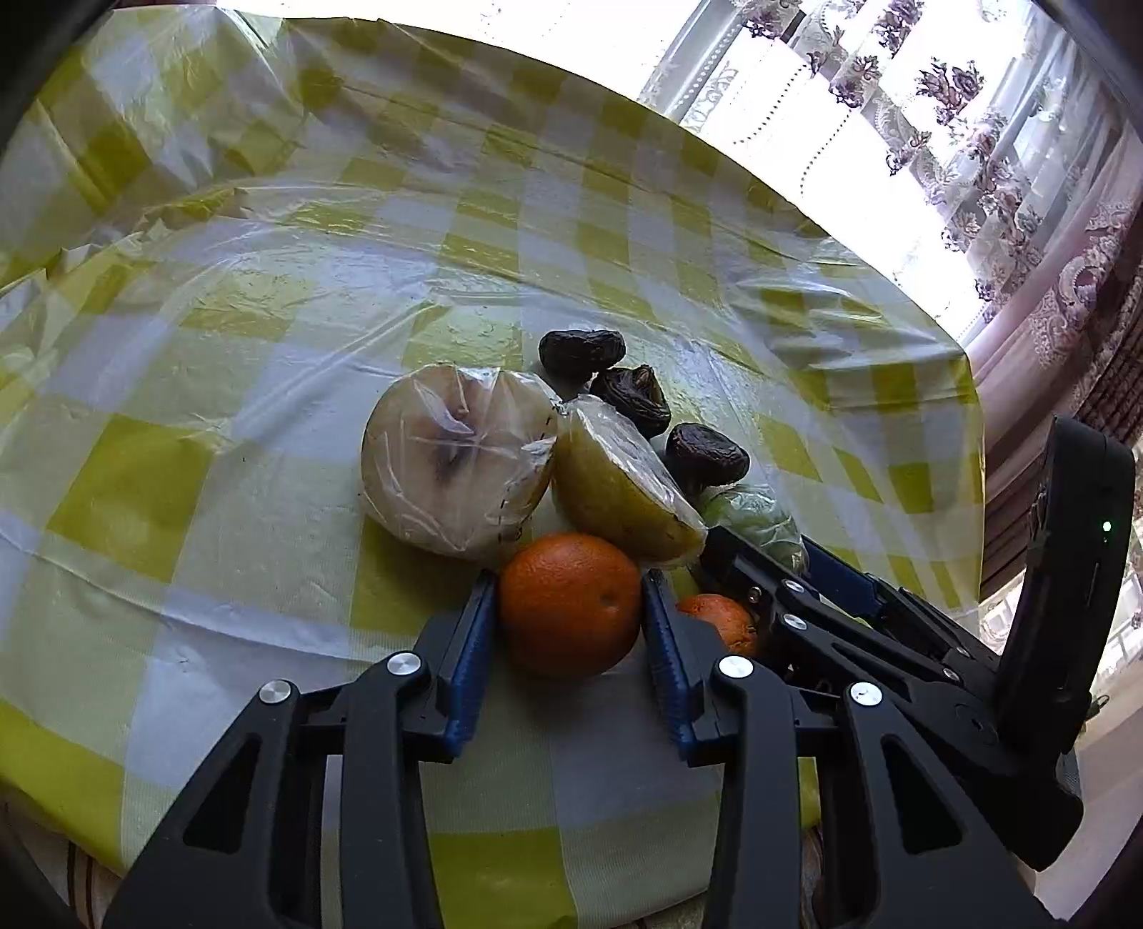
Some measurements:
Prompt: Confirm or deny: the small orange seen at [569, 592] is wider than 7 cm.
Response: no

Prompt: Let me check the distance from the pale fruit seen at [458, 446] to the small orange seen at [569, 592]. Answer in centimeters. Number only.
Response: 5.2

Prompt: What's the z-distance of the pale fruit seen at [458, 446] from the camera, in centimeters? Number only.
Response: 12.4

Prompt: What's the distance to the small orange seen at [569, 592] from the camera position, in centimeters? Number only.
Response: 10.5

